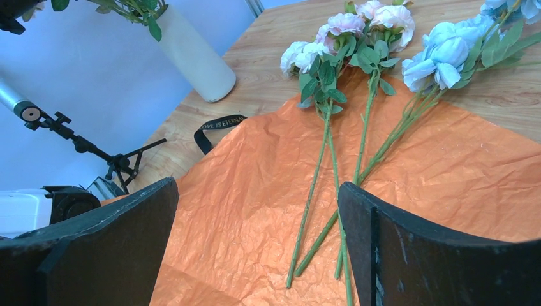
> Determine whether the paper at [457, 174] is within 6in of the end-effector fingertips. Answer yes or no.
No.
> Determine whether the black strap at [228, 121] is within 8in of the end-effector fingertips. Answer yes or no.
No.
